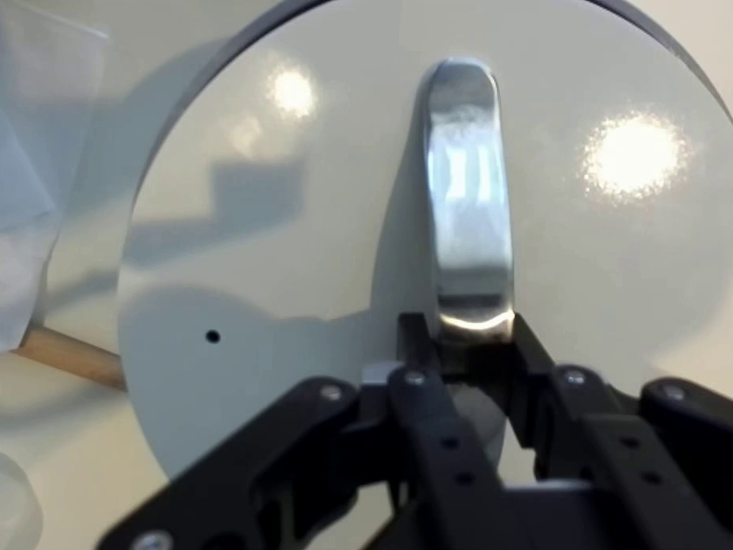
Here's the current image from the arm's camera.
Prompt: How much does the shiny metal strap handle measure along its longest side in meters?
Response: roughly 0.080 metres

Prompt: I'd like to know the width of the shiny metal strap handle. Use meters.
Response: roughly 0.021 metres

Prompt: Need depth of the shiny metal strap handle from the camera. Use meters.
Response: roughly 0.158 metres

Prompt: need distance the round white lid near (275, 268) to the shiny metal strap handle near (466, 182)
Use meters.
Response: roughly 0.064 metres

